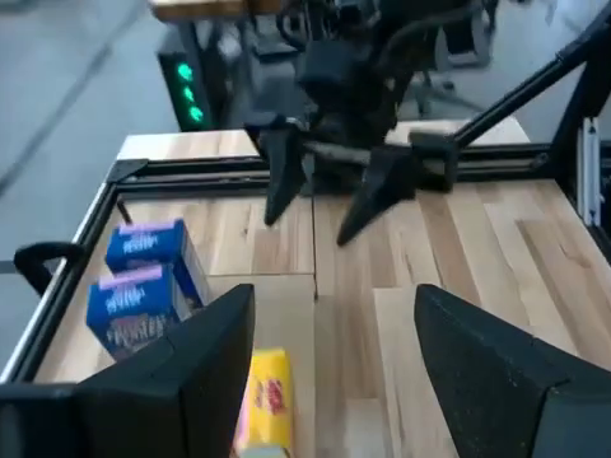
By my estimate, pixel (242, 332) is 0.089 m from the camera.
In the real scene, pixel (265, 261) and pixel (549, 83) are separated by 0.469 m, point to point.
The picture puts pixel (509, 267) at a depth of 0.563 m.
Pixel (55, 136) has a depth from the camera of 2.368 m.
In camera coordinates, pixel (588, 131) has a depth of 0.609 m.
